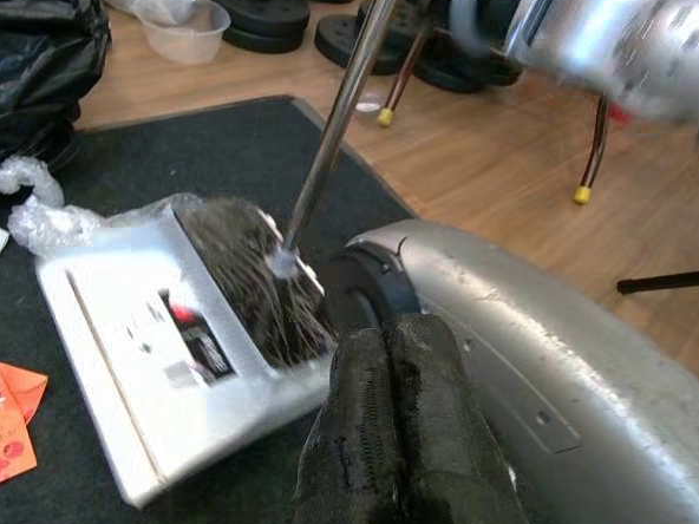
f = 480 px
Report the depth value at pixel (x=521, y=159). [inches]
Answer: Somewhere near 38.6in.
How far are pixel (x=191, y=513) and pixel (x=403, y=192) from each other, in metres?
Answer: My estimate is 0.584m.
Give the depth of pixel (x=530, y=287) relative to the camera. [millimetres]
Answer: Depth: 253mm.
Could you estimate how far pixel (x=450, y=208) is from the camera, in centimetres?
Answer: About 85.1cm from the camera.
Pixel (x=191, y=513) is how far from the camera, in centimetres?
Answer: Roughly 42.8cm from the viewpoint.
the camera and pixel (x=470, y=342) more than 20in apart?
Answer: No.
